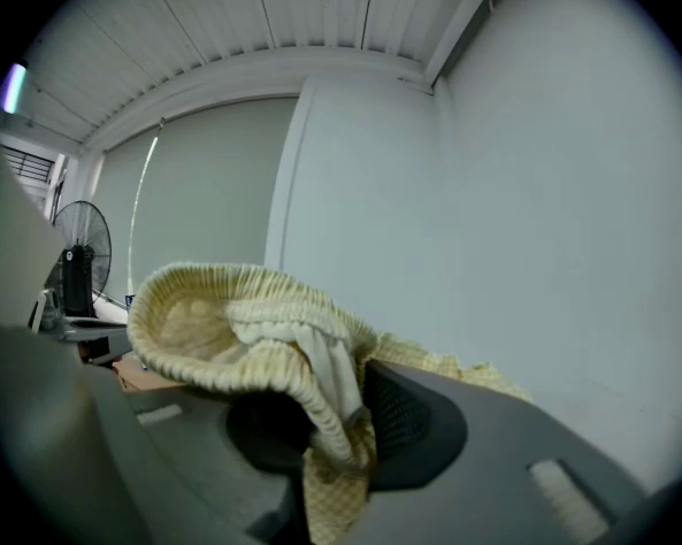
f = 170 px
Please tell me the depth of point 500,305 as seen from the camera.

0.527 m

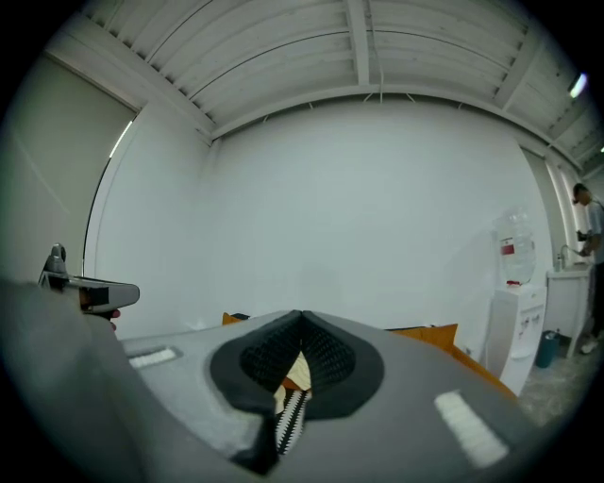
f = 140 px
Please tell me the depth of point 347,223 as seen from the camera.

0.951 m

